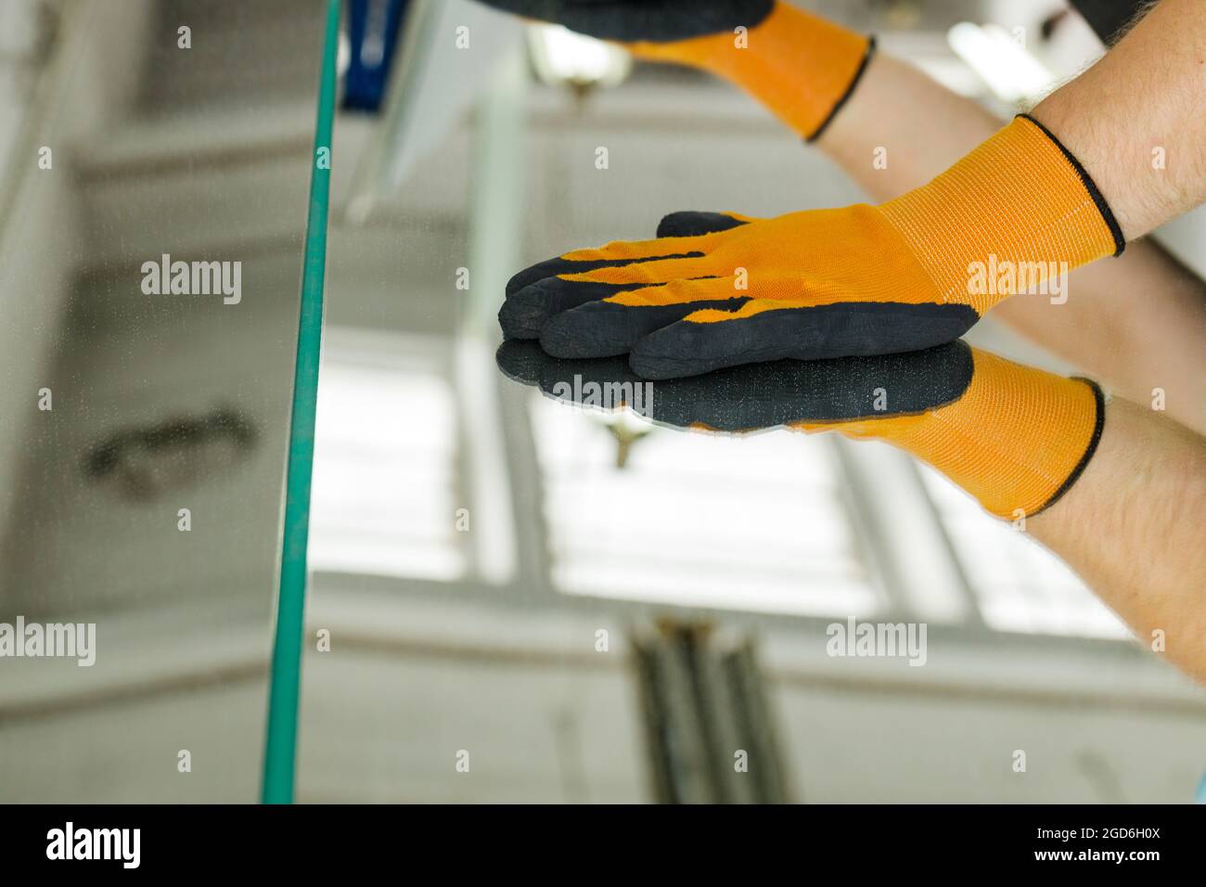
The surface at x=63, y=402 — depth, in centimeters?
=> 65.8 centimetres, roughly.
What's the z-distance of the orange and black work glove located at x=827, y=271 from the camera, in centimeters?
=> About 64.3 centimetres.
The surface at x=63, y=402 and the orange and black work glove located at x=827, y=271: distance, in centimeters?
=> Around 30.1 centimetres, point to point.
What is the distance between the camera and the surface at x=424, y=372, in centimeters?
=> About 70.1 centimetres from the camera.
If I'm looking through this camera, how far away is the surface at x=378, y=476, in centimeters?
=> It's roughly 66.8 centimetres from the lens.
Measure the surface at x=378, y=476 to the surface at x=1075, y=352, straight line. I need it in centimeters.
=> Somewhere around 30.7 centimetres.
